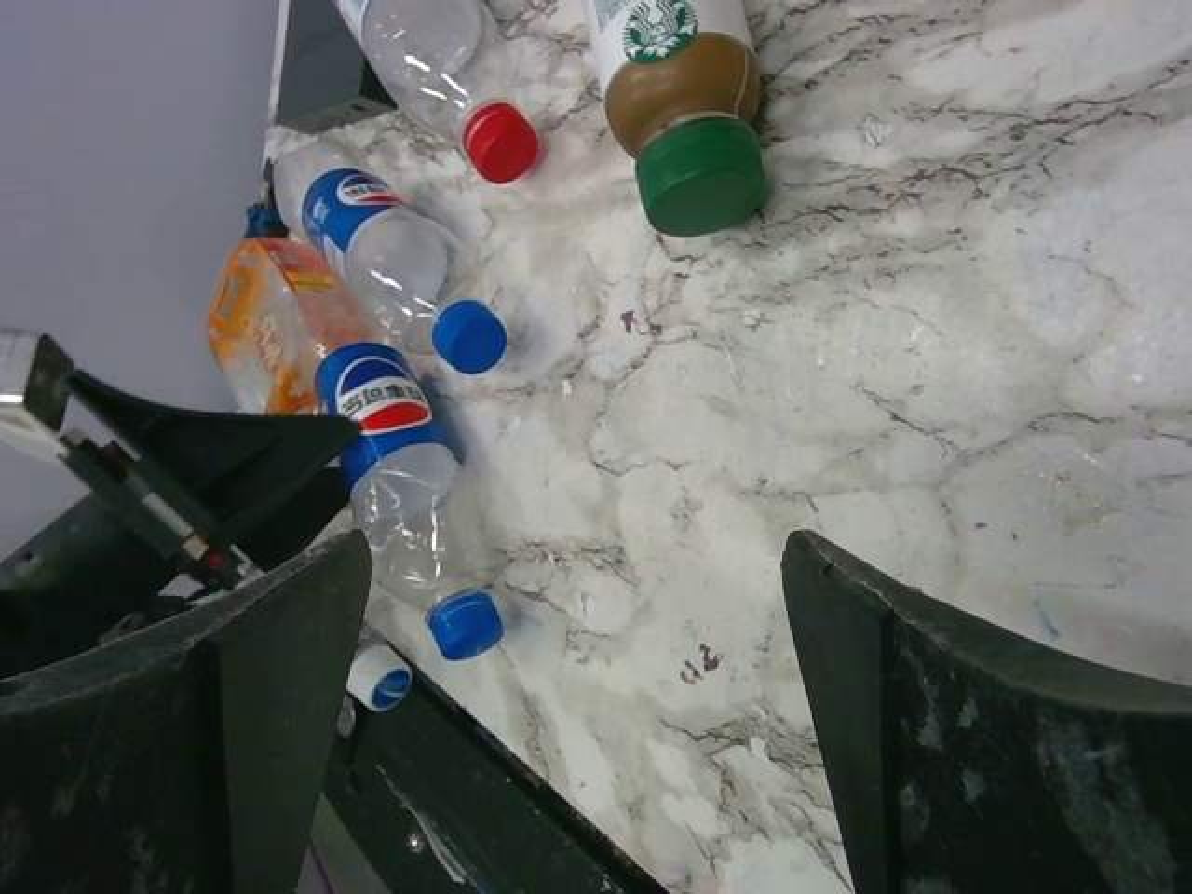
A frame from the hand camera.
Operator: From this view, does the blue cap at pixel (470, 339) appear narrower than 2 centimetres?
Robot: No.
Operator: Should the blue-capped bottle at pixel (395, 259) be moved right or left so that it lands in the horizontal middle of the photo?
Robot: Right.
